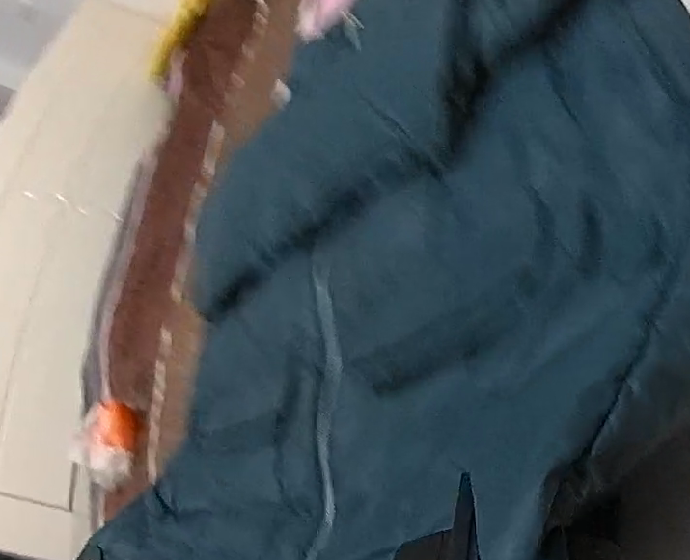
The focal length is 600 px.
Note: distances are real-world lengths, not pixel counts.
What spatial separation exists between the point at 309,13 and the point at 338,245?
27.12 inches

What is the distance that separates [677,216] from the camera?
0.626 feet

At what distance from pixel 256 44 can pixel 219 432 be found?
3.301 feet

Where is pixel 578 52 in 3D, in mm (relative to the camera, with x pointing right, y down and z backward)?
(117, -126, -281)

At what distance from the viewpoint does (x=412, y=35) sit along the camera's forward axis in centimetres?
37.0

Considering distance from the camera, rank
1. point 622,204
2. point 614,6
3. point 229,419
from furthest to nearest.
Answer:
point 229,419
point 614,6
point 622,204

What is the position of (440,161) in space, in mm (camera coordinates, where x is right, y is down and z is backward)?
(53, -69, -333)

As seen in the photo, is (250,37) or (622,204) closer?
(622,204)

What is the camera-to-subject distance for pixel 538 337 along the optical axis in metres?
0.235

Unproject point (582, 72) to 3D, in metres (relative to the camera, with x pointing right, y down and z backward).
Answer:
(0.116, -0.111, -0.272)

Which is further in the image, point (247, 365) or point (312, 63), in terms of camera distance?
point (312, 63)

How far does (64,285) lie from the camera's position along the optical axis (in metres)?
1.382

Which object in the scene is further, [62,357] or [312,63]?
[62,357]

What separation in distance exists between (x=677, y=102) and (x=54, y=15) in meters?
2.360

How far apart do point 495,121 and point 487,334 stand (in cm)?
12.5

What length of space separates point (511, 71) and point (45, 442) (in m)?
1.267

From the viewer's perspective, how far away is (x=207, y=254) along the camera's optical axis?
1.895 feet

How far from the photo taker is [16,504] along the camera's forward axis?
42.80 inches

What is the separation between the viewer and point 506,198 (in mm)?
281

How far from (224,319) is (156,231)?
0.694m

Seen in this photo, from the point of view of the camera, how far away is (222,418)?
19.34 inches

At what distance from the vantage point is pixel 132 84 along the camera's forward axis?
178.4 centimetres

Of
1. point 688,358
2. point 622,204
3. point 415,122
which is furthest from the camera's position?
point 415,122
